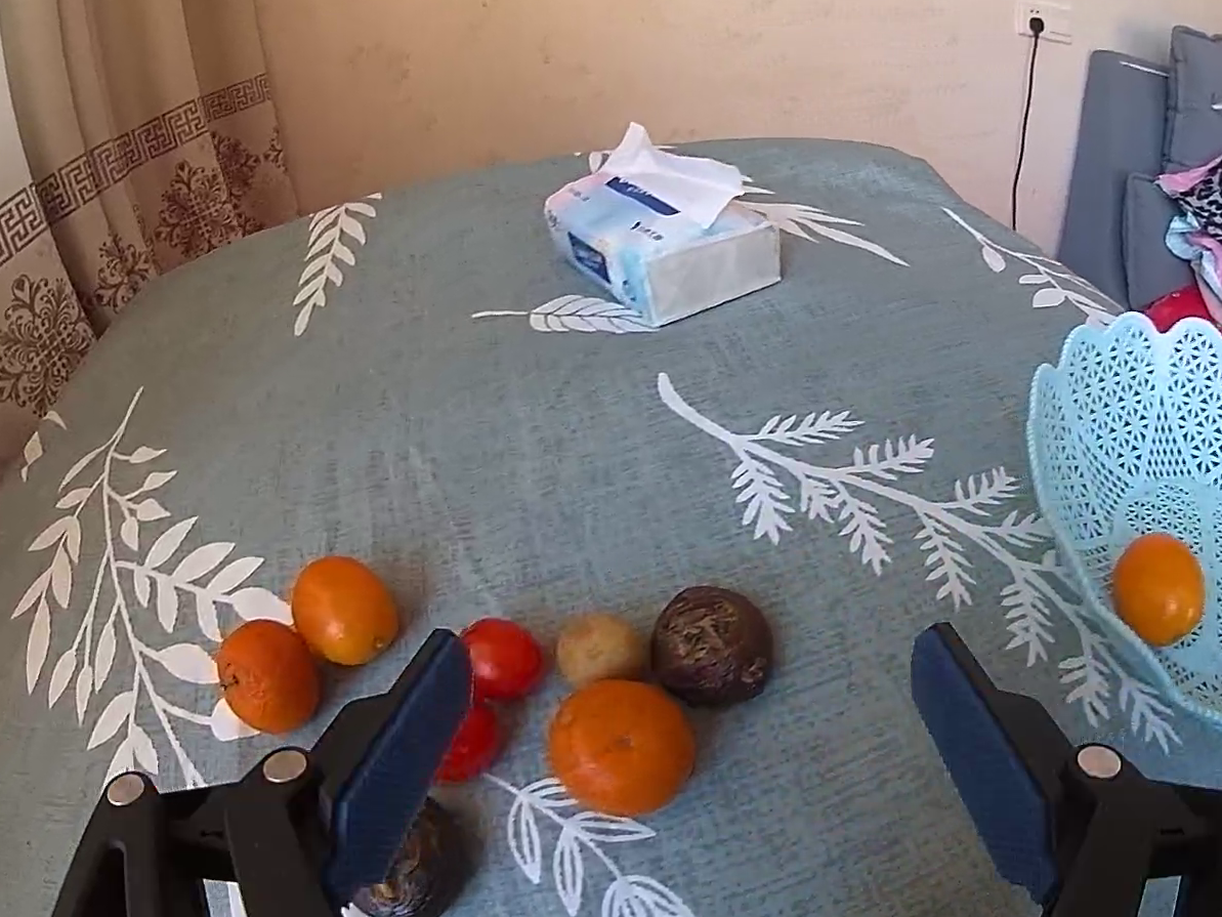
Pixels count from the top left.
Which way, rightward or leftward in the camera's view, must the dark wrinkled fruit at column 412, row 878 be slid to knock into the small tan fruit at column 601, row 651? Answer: rightward
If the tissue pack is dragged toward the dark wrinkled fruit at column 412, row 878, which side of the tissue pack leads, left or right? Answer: left
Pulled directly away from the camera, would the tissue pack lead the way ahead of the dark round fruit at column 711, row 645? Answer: yes
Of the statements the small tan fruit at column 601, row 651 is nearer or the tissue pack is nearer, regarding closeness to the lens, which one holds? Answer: the small tan fruit is nearer
